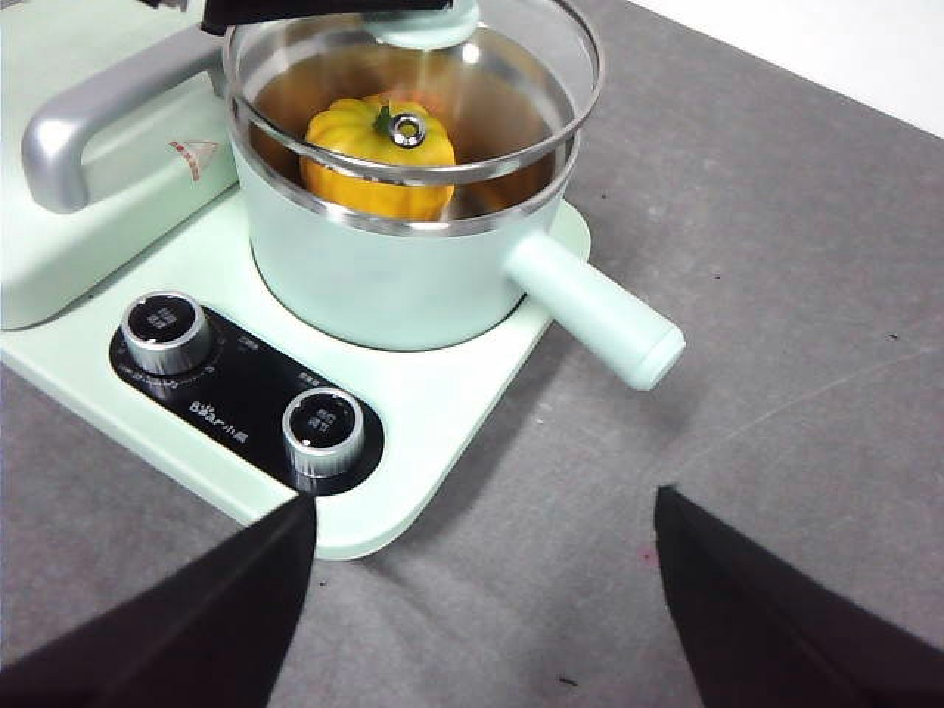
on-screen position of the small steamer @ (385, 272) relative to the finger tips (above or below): above
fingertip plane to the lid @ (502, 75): 26.1 cm
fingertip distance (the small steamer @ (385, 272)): 17.4 cm
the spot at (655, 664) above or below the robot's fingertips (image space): below
